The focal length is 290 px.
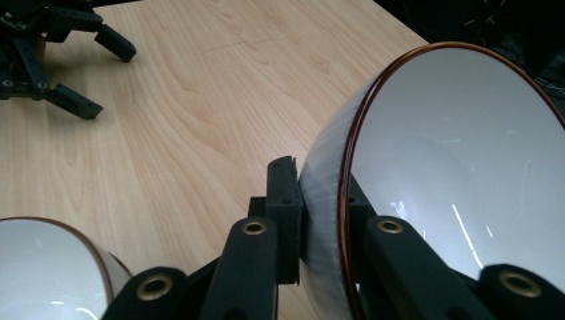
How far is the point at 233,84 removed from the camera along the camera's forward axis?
336mm

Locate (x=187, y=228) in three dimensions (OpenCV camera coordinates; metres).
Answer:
(-0.076, 0.055, 0.232)

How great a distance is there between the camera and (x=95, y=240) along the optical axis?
0.22 metres

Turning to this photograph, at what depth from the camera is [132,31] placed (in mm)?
380

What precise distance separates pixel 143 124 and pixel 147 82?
65 millimetres

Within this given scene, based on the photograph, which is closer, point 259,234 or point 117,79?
point 259,234

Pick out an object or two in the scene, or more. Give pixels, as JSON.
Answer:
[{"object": "bowl", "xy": [459, 166]}]

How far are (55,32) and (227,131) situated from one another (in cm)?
20.1

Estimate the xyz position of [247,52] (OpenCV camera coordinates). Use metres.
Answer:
(-0.045, -0.138, 0.374)

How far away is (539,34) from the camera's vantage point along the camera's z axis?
154.9cm

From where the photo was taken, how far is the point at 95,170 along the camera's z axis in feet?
0.84

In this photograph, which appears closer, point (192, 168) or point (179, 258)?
point (179, 258)

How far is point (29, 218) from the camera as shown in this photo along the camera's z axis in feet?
0.43

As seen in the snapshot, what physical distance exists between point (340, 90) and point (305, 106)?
54mm

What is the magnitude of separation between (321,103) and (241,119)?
0.309 ft

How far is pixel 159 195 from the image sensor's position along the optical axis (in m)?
0.25

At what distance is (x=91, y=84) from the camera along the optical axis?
1.041ft
